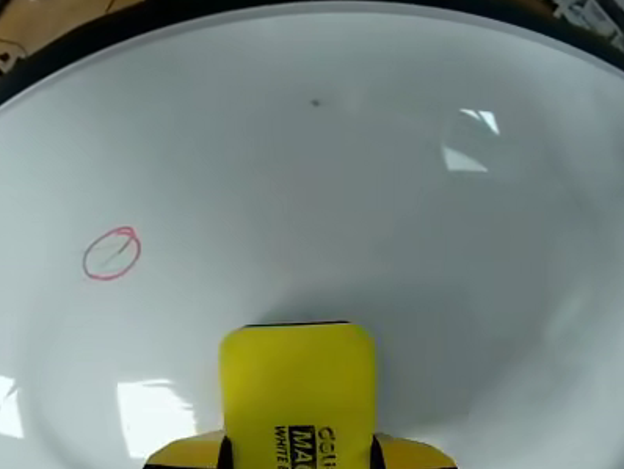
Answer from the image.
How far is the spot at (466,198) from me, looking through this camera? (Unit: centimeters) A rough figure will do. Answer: I'd estimate 14 centimeters.
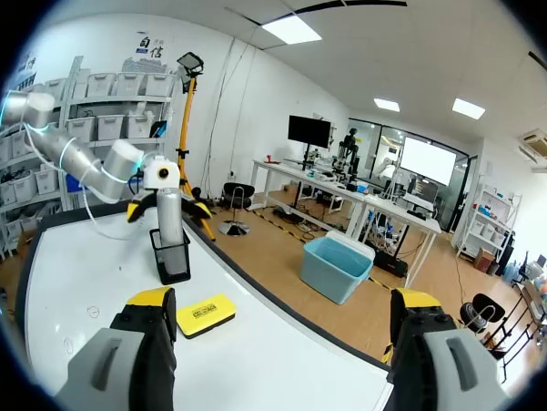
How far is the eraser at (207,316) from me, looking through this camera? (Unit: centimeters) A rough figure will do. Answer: I'd estimate 27 centimeters.
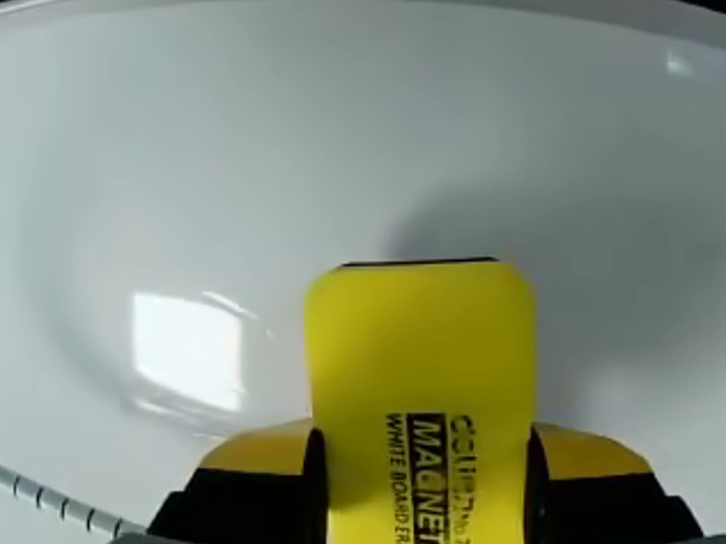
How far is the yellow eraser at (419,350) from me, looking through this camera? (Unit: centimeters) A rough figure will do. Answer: I'd estimate 10 centimeters.
